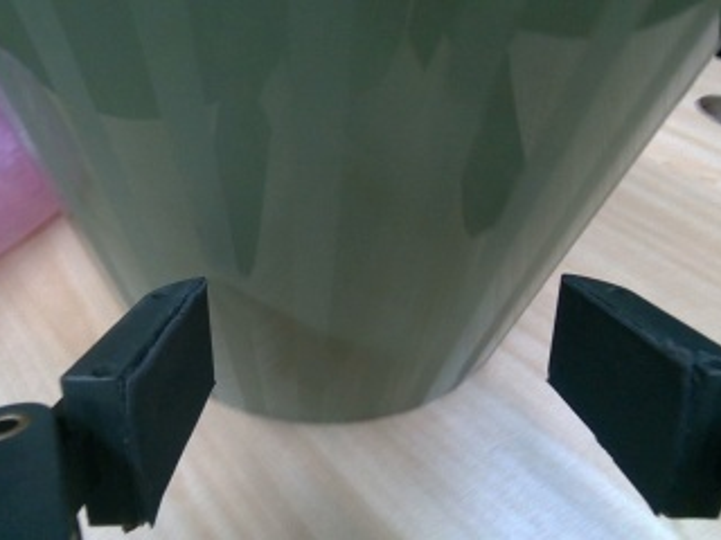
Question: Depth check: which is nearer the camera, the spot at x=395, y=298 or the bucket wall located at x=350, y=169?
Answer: bucket wall located at x=350, y=169

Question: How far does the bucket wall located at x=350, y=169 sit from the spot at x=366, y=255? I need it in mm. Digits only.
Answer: 21

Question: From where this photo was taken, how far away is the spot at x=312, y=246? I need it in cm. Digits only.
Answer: 10

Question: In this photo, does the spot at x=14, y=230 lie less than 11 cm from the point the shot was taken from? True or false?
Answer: false

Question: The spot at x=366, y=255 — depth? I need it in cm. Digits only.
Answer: 10

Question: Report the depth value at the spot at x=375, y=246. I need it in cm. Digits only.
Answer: 10

